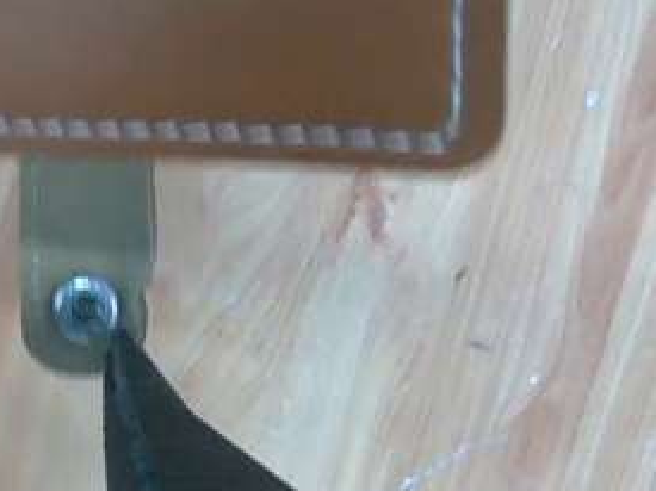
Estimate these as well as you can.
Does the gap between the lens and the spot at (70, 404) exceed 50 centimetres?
Nope
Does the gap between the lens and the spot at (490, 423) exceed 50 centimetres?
Nope
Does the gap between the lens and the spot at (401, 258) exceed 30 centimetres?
Nope
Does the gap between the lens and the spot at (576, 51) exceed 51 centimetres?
Nope
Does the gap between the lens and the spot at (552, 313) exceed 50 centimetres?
Nope
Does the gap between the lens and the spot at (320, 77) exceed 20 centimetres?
Nope
